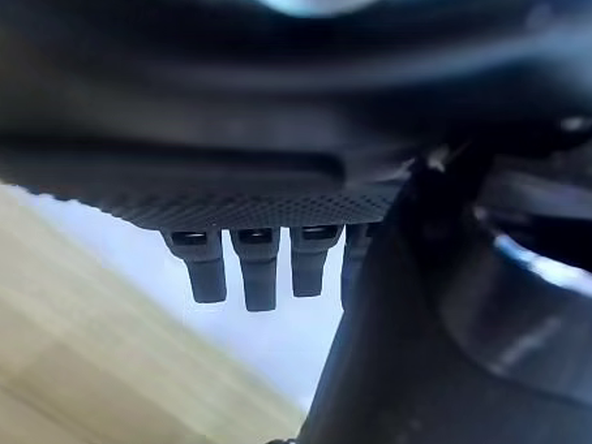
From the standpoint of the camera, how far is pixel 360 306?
0.06 metres

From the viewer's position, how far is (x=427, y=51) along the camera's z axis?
4.5cm

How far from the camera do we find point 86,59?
43mm

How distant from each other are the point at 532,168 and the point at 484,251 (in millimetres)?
14

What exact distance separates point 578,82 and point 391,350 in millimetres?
41

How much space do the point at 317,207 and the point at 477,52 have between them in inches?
1.62

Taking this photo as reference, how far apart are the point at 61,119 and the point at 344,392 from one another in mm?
57

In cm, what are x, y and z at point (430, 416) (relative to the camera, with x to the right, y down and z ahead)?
(1.9, 2.8, 5.4)

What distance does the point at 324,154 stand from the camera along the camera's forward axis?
0.06 m

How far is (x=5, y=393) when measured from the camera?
0.18 meters

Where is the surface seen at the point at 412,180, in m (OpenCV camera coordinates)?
(0.017, -0.006, 0.061)

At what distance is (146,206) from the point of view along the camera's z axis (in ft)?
0.24

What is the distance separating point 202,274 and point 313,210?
0.273 feet

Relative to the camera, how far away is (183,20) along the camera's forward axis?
4.2 centimetres

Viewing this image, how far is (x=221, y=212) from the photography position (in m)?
0.08

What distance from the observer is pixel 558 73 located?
4.7 centimetres

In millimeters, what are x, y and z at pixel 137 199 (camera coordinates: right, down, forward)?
(-27, -4, 68)
